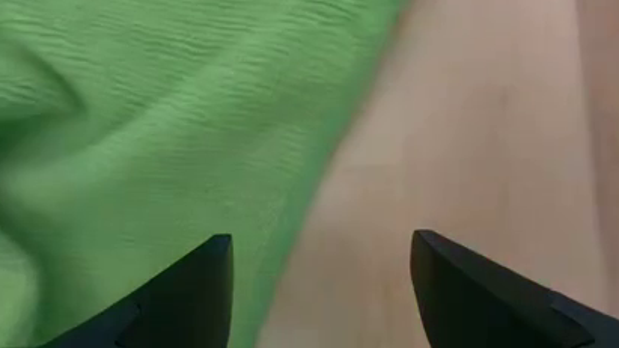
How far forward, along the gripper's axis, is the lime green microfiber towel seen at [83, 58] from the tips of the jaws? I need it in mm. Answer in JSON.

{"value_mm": 43}

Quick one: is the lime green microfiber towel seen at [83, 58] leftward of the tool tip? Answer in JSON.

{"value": true}

